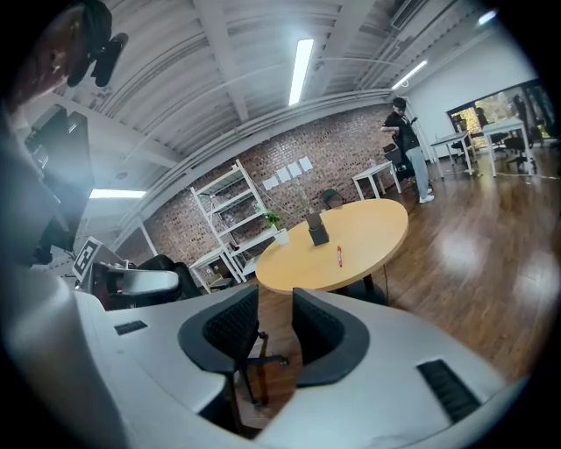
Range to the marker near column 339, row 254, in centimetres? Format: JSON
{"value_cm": 47.4}
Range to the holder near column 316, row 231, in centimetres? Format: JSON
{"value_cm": 62.7}
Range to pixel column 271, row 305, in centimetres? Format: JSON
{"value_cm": 138.5}
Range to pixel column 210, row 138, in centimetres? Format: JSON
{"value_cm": 220.0}
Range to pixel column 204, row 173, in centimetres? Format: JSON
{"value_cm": 237.9}
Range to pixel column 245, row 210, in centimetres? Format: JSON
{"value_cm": 257.7}
